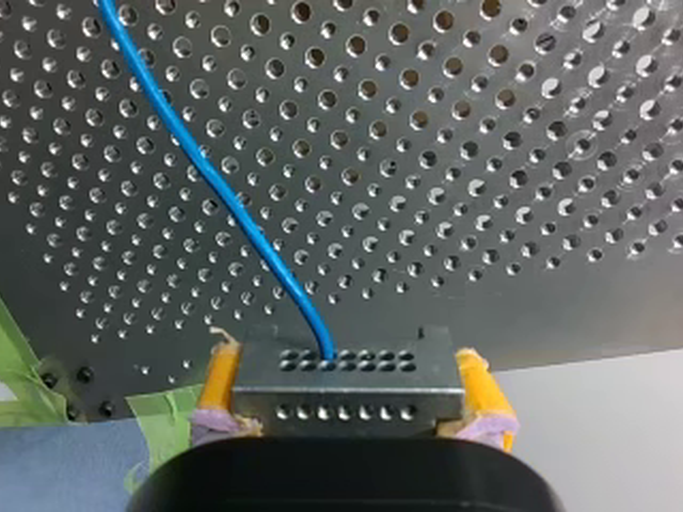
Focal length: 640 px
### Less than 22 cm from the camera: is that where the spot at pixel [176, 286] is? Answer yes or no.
no

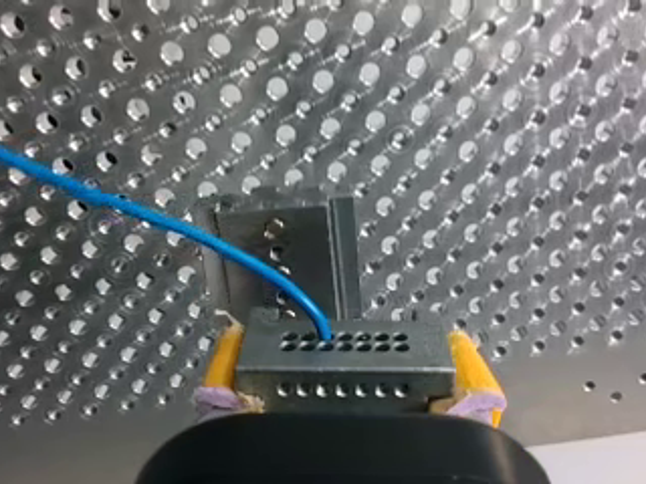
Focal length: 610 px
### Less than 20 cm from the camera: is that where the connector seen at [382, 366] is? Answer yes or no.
yes

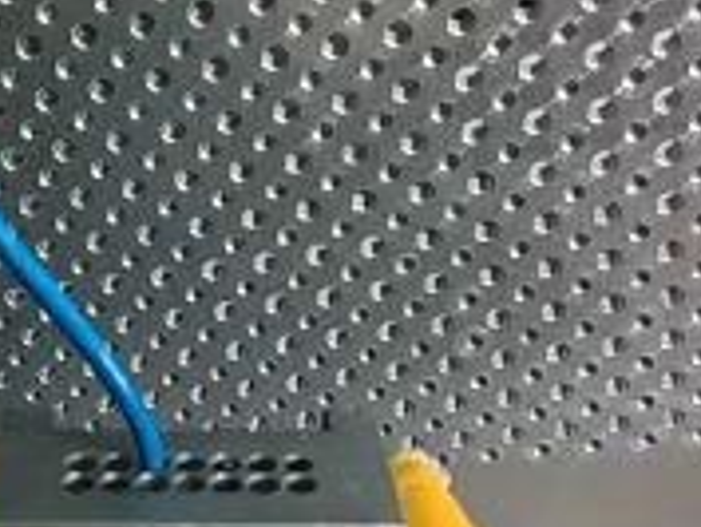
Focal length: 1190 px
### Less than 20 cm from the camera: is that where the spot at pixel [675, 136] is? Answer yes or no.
no

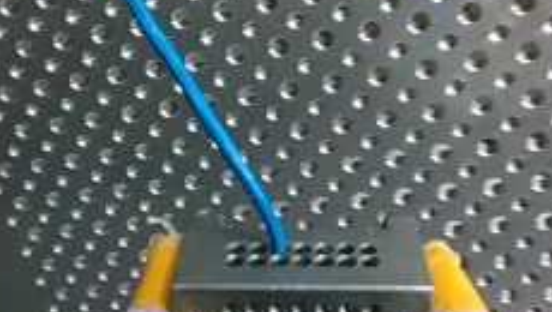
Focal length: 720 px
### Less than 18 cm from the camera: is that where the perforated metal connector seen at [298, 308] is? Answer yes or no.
yes

